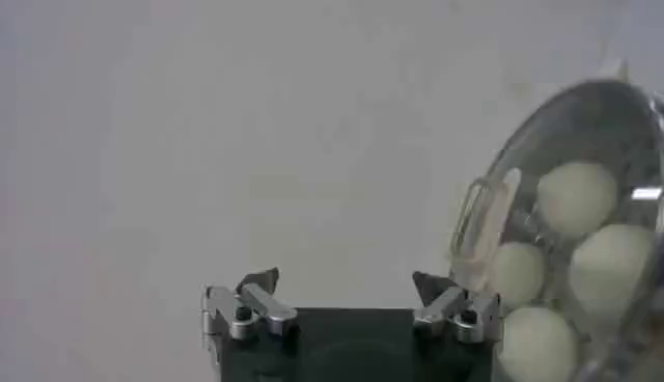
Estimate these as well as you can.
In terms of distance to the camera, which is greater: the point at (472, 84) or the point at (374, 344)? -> point at (472, 84)
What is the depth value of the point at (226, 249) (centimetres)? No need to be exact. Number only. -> 63
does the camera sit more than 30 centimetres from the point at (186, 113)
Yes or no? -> yes
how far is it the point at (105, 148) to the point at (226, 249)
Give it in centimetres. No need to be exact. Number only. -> 30
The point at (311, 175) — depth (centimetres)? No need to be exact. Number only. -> 64
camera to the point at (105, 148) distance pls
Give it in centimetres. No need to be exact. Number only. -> 64
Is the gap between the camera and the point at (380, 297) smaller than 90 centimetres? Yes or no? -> yes
